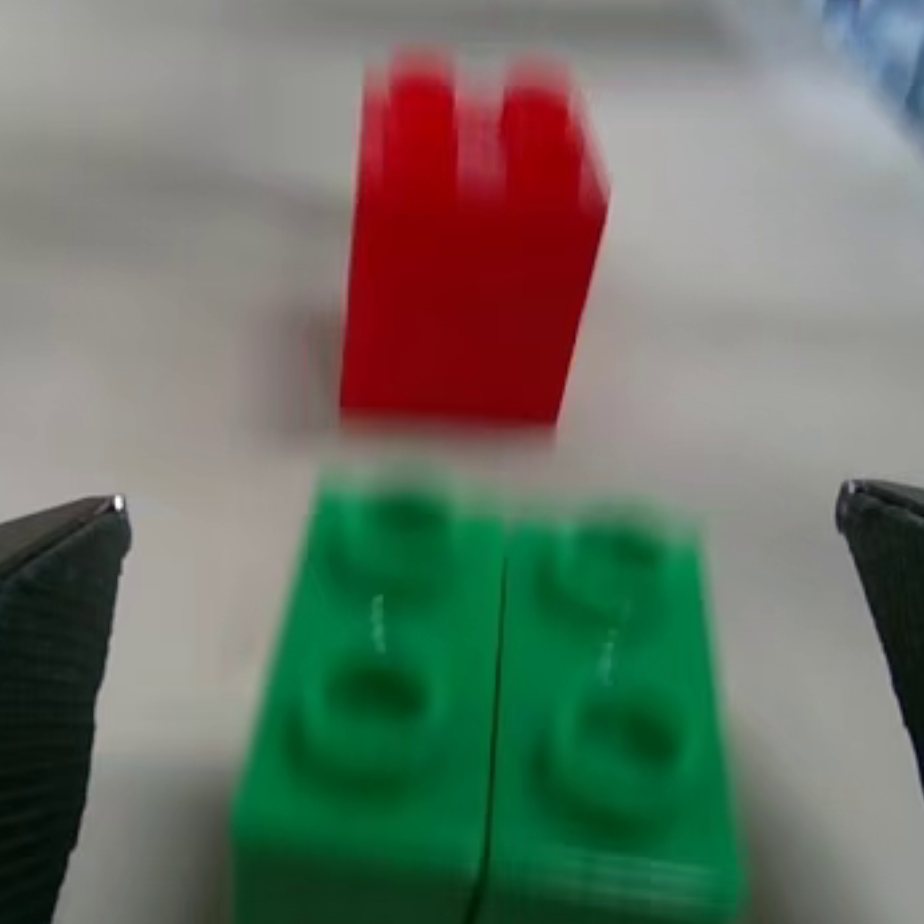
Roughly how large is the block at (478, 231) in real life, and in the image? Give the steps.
True size ≈ 4.6 cm
Opposite edges: (463, 423), (489, 100)
Apparent size = √((489 − 463)² + (423 − 100)²) = 324 px
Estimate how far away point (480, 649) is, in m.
0.083
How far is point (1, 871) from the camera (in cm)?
7.0
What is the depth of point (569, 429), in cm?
15.6
